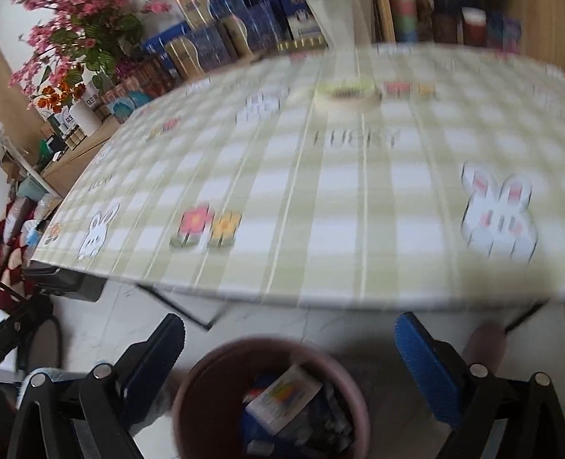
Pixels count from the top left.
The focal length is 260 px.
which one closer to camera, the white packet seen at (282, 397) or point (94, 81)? the white packet seen at (282, 397)
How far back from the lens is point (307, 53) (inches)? 20 inches
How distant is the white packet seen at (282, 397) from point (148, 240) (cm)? 31 centimeters
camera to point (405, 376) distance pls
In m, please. 0.50 meters
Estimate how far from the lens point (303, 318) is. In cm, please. 67 centimeters
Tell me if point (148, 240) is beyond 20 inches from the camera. no
